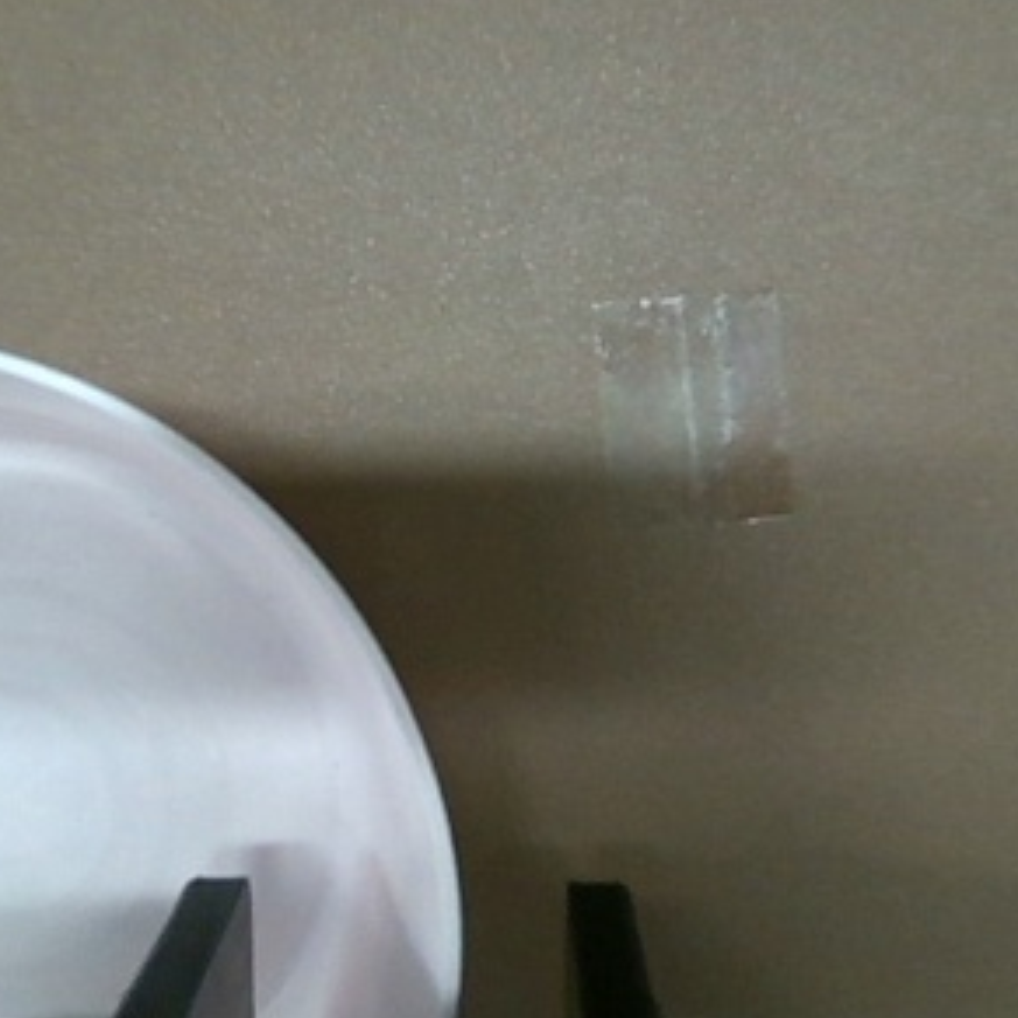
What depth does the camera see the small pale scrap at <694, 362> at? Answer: Approximately 6.7 inches.
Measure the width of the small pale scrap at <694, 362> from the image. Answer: My estimate is 0.9 inches.
